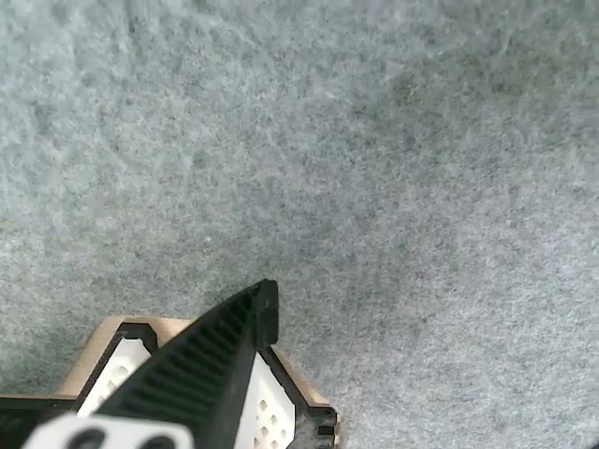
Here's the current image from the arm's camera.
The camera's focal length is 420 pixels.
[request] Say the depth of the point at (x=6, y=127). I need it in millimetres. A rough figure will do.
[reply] Roughly 171mm from the viewpoint.
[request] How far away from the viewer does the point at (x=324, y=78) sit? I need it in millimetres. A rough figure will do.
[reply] It's 167mm away.
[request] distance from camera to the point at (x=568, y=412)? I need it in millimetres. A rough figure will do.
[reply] 236mm from the camera.
